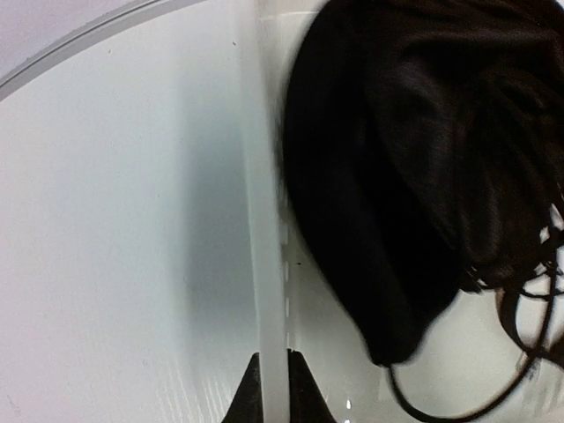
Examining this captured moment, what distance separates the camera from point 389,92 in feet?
0.437

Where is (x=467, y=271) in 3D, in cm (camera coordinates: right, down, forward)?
(8.8, 2.7, 11.9)

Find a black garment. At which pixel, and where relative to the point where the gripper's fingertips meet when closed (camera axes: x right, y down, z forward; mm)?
(423, 159), offset (67, -76, 33)

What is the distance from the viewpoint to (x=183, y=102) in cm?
16.0

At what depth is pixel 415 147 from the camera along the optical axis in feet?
0.422

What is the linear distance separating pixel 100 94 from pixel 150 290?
0.132 m

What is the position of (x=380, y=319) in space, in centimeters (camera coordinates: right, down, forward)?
(4.6, 4.7, 12.2)

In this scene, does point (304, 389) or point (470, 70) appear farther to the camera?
point (470, 70)

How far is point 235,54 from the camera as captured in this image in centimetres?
16.1

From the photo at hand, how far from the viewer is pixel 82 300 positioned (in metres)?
0.151

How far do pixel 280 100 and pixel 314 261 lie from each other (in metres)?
0.085

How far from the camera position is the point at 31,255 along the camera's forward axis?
0.525 feet

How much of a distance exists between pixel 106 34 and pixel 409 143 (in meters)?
0.230

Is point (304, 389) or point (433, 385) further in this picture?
point (433, 385)

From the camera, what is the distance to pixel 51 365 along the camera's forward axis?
14.8 centimetres

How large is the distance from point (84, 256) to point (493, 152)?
0.235m

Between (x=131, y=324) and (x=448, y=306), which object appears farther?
(x=131, y=324)

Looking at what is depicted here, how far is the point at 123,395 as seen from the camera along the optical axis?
0.141m
